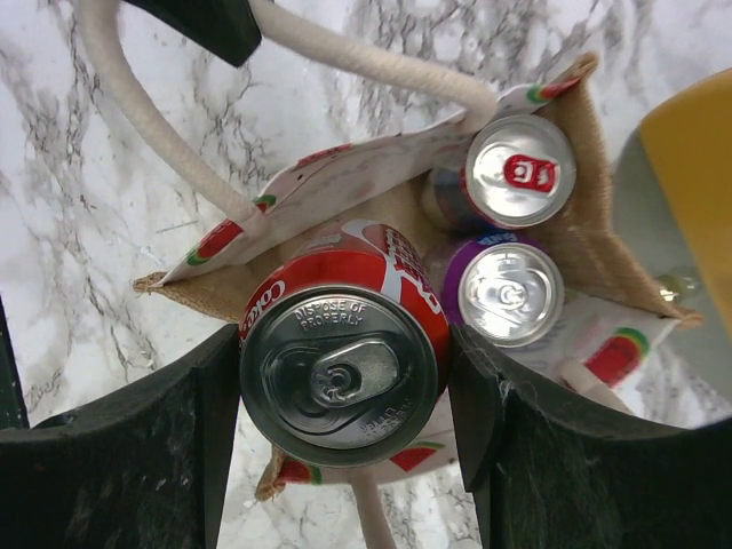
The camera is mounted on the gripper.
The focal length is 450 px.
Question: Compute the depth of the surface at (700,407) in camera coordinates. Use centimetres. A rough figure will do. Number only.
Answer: 36

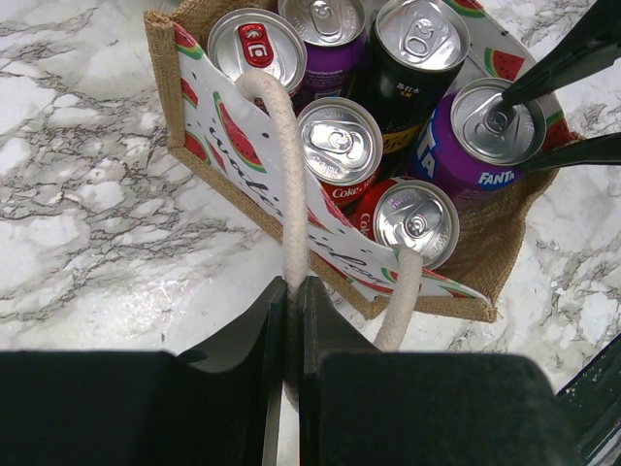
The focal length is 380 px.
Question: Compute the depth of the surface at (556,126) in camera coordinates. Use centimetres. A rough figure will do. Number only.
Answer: 22

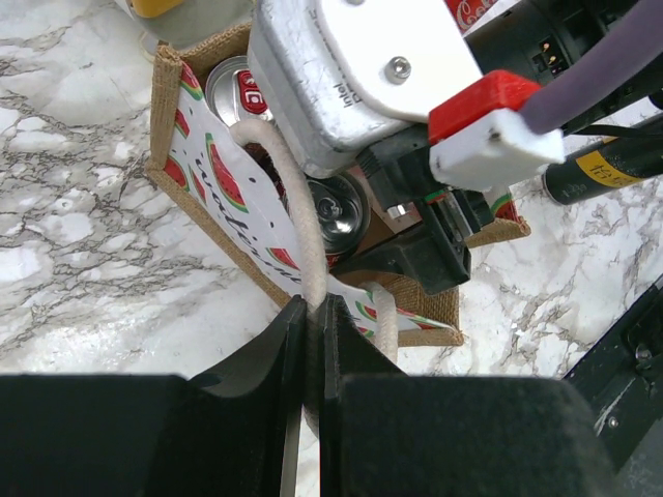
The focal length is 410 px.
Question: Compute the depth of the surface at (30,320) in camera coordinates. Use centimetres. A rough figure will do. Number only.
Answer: 27

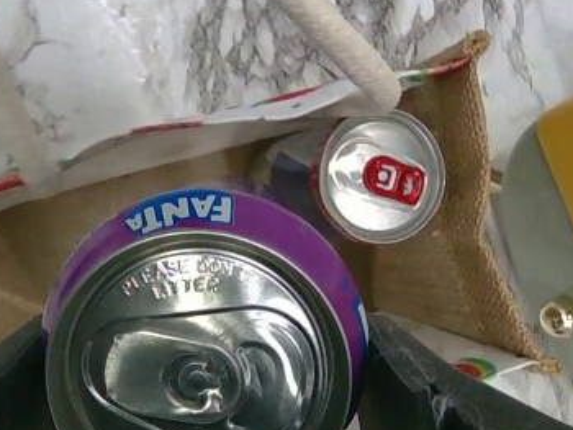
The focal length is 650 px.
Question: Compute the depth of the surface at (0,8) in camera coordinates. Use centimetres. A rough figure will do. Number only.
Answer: 34

